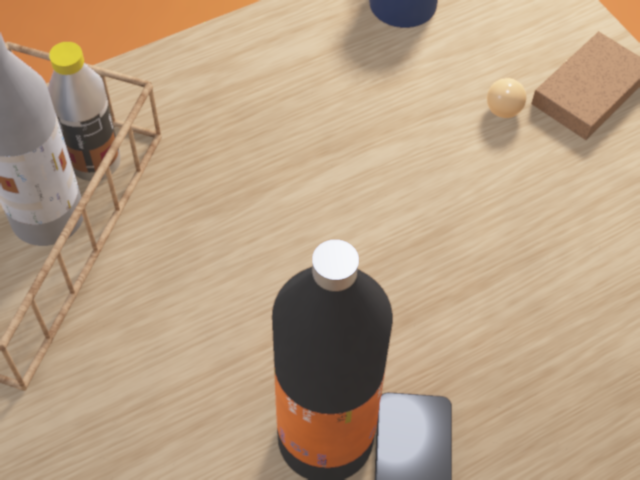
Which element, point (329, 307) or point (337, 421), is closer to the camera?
point (329, 307)

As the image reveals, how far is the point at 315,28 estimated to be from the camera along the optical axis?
122.5 centimetres

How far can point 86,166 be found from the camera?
108.1 cm

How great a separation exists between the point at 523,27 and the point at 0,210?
628 mm

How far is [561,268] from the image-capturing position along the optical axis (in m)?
1.05

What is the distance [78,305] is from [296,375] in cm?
34.3

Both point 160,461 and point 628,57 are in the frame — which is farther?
point 628,57

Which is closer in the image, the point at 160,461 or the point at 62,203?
the point at 160,461

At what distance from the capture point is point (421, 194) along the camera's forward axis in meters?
1.10

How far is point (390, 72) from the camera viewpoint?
1.19m

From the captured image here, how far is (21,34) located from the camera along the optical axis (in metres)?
2.19

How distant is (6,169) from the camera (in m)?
0.95

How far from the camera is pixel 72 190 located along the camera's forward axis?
1028 mm

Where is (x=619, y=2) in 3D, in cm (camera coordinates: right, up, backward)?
(64.9, 51.4, -226.9)

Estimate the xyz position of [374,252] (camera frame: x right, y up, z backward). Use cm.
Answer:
(5.5, -1.3, -106.1)

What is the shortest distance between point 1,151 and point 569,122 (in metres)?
0.60

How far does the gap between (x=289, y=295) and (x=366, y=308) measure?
0.06 m

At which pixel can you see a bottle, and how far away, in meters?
(329, 364), 0.732 meters
